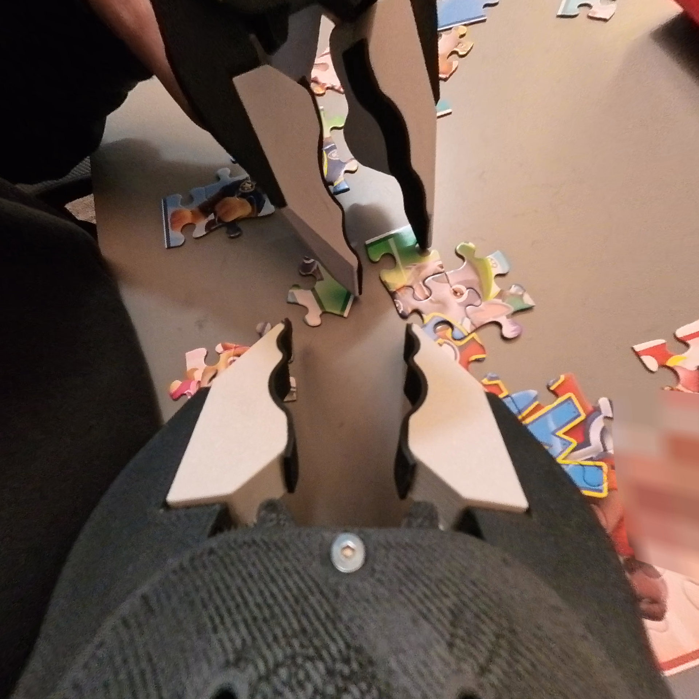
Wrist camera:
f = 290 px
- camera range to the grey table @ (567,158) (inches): 7.1
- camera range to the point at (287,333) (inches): 4.9
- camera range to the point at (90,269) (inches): 7.3
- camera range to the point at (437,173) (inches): 7.5
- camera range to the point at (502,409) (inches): 3.3
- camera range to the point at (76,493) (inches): 4.9
